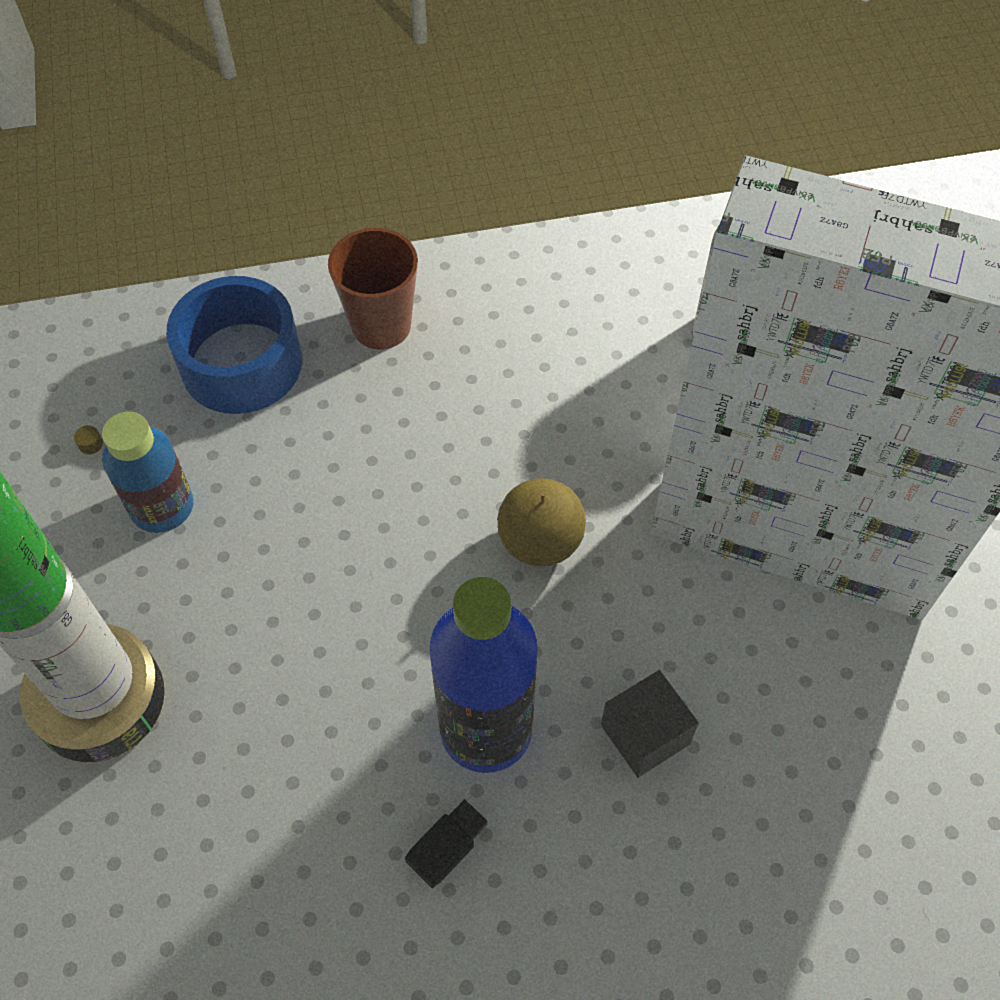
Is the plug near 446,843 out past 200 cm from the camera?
Nope
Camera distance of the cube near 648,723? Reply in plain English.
The cube near 648,723 lies at roughly 76.3 cm from the camera.
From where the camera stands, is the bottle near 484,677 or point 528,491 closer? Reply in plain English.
Of point 528,491 and the bottle near 484,677, the one nearer the lens is the bottle near 484,677.
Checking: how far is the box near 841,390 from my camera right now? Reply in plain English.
In camera coordinates, the box near 841,390 has a depth of 67.0 cm.
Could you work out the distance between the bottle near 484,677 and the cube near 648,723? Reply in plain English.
The distance from the bottle near 484,677 to the cube near 648,723 is 14.6 cm.
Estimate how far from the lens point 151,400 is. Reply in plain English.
The distance between the camera and point 151,400 comes out to 93.4 cm.
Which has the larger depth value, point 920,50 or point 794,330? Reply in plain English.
Between point 920,50 and point 794,330, the greater distance from the camera belongs to point 920,50.
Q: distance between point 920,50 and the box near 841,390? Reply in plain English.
Measured point to point, point 920,50 and the box near 841,390 are 203.7 cm apart.
